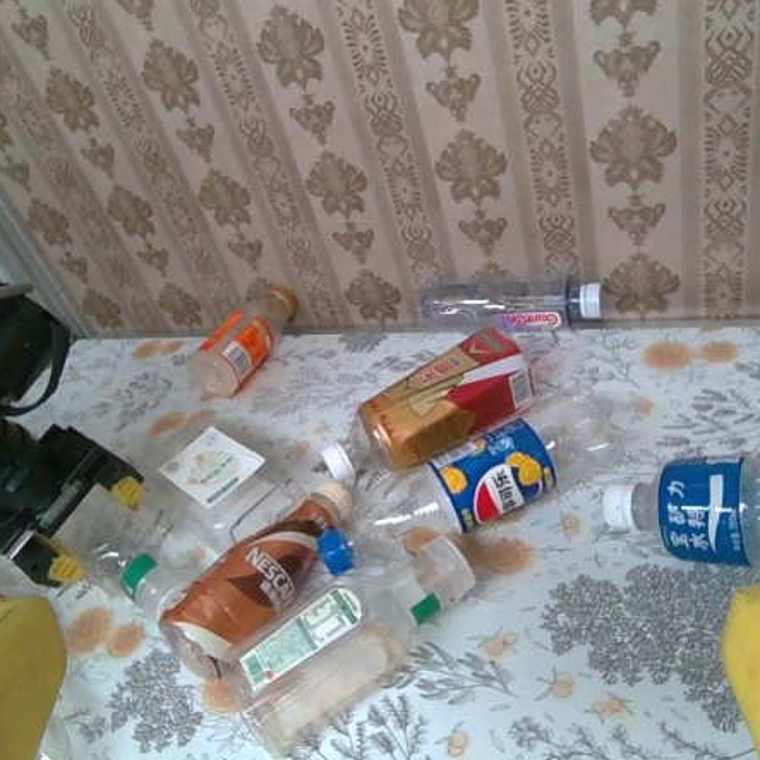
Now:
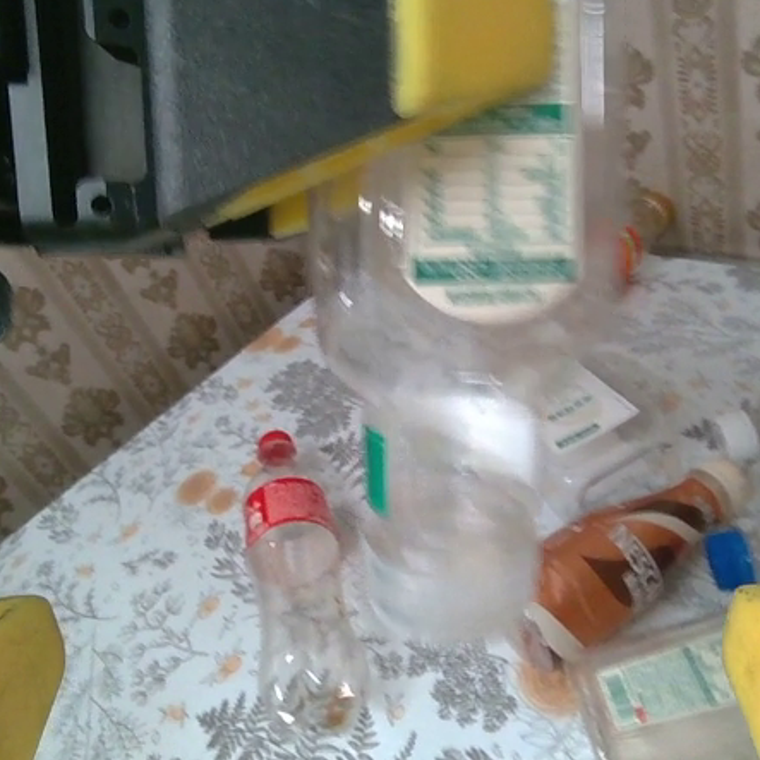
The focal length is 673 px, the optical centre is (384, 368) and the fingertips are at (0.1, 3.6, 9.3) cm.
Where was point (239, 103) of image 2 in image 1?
out of view
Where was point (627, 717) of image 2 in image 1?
[260, 681]
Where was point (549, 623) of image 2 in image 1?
[205, 636]
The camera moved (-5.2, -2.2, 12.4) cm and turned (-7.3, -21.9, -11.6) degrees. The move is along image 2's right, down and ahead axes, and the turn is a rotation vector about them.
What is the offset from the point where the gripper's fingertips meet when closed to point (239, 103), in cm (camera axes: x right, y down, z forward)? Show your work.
Match in image 1: out of view, so can't triangulate
Depth ≈ 9.0 cm
Right of the camera = (x - centre x) · depth / focal length = (239 - 384) · 9.0 / 673 = -1.9 cm
Down from the camera = (y - centre y) · depth / focal length = (103 - 368) · 9.0 / 673 = -3.5 cm
Offset = (right, down, depth) - fingertips = (-1.9, -3.5, 9.0) - (0.1, 3.6, 9.3) = (-2.0, -7.1, -0.3) cm
If I closed now, would that point be between the fingertips? no
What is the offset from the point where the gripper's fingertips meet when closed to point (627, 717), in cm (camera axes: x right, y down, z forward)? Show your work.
Match in image 1: (260, 681)
Lens distortion: small
With the camera's turn undone = (260, 681) rotated by (7.3, 21.9, 11.6) degrees = (470, 575)
Shift in x = 470 - 627 = -157 px
Pixels from centre = 470 - 384 = 86 px
Depth = (focal length · move right - pixels from centre · move ahead) / shift = (673 · (-5.2) - 86 · 12.4) / (-157) = (-3499.6 - 1066.4) / (-157) = -4566 / (-157) = 29.1 cm
Right of the camera ≈ 10.7 cm
Down from the camera ≈ 15.3 cm
Offset = (right, down, depth) - fingertips = (10.7, 15.3, 29.1) - (0.1, 3.6, 9.3) = (10.6, 11.7, 19.8) cm
If I closed now, would that point be between the fingertips? no
